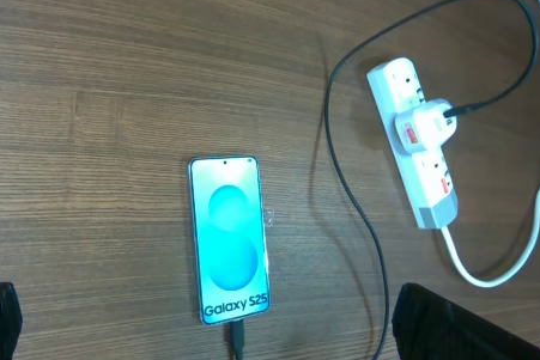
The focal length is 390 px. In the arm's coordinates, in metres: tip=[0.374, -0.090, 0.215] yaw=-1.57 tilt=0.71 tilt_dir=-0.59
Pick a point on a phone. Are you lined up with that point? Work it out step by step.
Phone: pixel (225, 183)
Where the gripper would land, going straight down: (84, 237)
Error right in the image ≈ 0.120 m
Error up in the image ≈ 0.047 m
Image right, in the arm's axes = (cos(yaw), sin(yaw)) = (cos(-1.57), sin(-1.57)) = (0.001, -1.000)
Image up, in the arm's axes = (-sin(yaw), cos(yaw)) = (1.000, 0.001)
Move = error right * image right + error up * image up = 0.120 * (0.001, -1.000) + 0.047 * (1.000, 0.001) = (0.047, -0.120) m
Goal = tip + move = (0.374, -0.090) + (0.047, -0.120) = (0.421, -0.210) m
Length of the move = sqrt(0.047^2 + (-0.120)^2) = 0.129 m
Lined up (within 0.02 m)? 0.129 >= 0.02, so no
